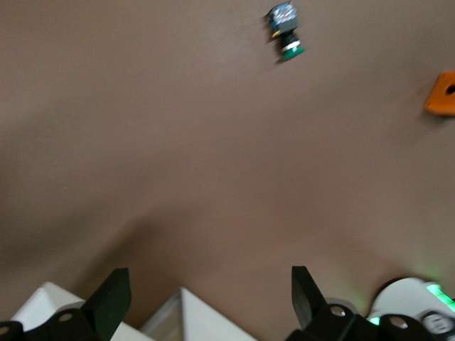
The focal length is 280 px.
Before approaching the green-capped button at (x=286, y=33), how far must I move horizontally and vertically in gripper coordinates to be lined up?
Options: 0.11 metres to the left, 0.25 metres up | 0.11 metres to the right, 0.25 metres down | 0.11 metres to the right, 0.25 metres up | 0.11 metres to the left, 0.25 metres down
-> 0.11 metres to the right, 0.25 metres up
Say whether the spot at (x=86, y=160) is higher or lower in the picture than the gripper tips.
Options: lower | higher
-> higher
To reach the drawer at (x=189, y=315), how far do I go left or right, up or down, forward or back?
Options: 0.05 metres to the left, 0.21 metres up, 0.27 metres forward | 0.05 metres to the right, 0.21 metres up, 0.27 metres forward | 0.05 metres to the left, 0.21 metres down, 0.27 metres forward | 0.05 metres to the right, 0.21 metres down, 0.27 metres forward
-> 0.05 metres to the left, 0.21 metres down, 0.27 metres forward
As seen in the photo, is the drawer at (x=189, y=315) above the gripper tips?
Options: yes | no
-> no
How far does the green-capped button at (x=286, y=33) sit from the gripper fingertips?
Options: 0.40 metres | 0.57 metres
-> 0.40 metres
